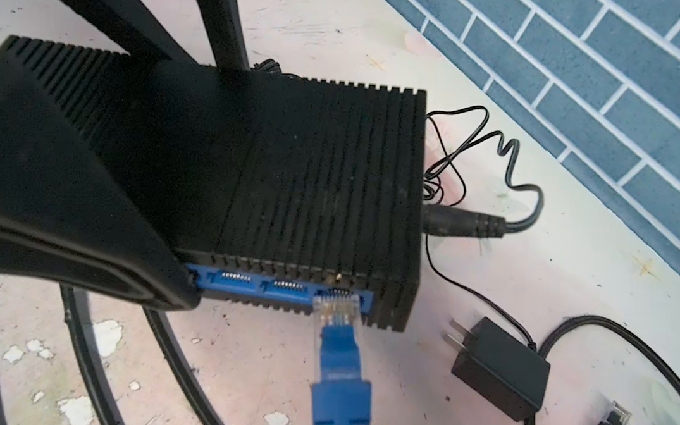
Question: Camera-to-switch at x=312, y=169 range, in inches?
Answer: 4.7

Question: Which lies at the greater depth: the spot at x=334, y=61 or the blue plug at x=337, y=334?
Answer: spot at x=334, y=61

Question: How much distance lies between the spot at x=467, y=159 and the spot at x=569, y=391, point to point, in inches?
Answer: 8.3

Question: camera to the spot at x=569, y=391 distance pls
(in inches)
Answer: 11.6

